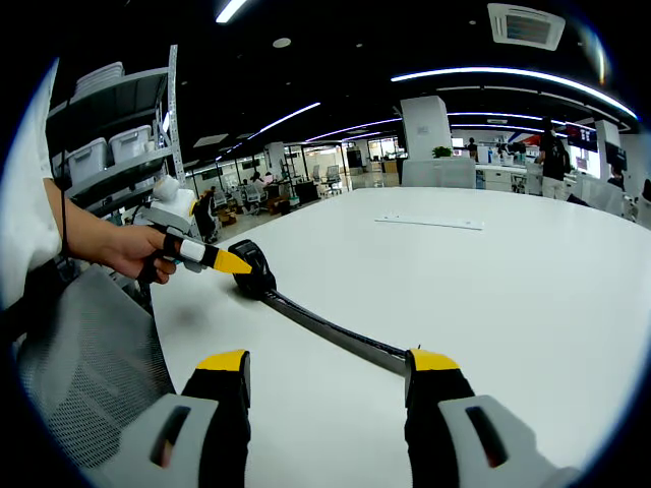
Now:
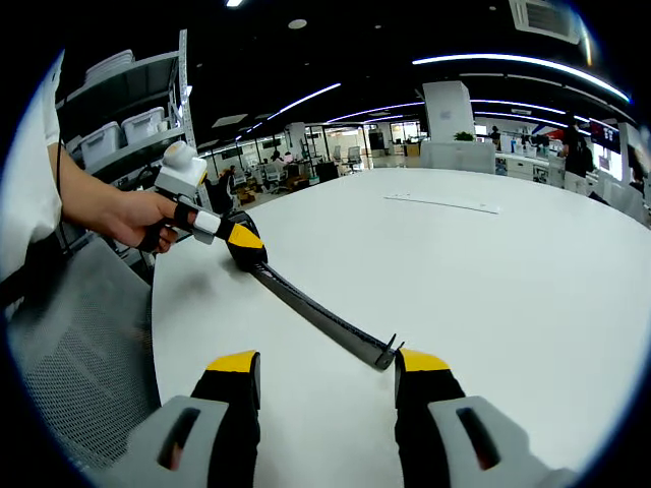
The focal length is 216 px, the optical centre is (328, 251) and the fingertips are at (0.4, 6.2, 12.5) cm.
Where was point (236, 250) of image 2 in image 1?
[240, 278]
